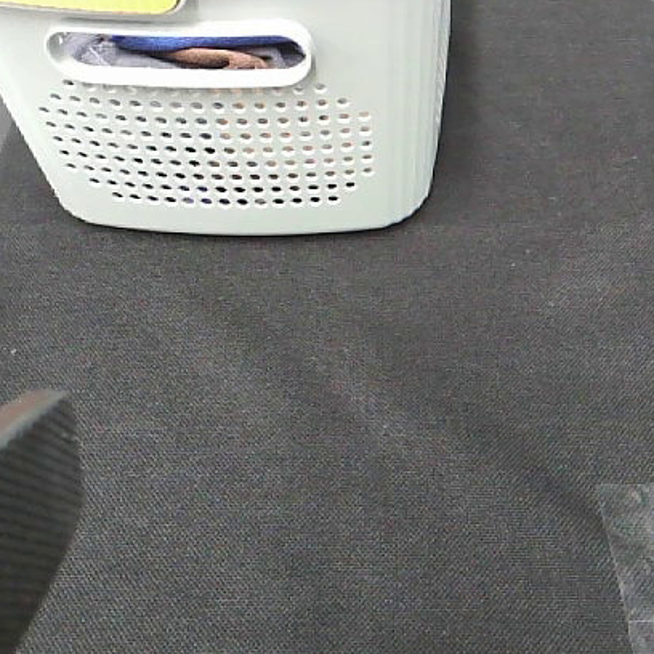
**Find the basket. Give the pixel, then the depth in centimeters. If something is missing from the image, reply "none".**
[226, 130], 40.1 cm

